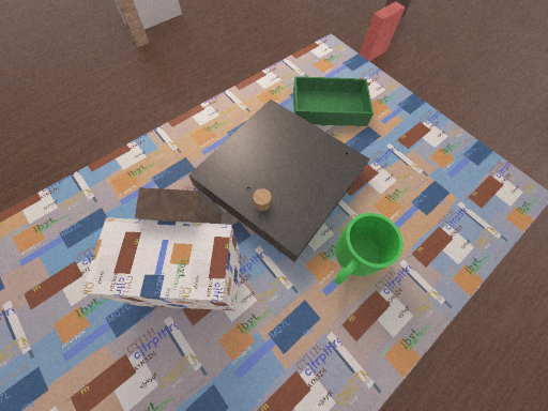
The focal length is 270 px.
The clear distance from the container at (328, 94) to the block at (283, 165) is 7 mm.
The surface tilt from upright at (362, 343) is 90°.
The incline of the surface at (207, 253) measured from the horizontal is 0°.
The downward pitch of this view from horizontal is 65°.
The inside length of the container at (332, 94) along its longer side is 137 mm.
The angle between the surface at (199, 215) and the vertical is 1°.
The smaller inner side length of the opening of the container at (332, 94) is 84 mm.
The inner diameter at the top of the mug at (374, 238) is 66 mm.
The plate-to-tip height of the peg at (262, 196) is 21 mm.
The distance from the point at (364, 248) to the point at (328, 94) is 328 mm.
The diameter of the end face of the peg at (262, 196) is 26 mm.
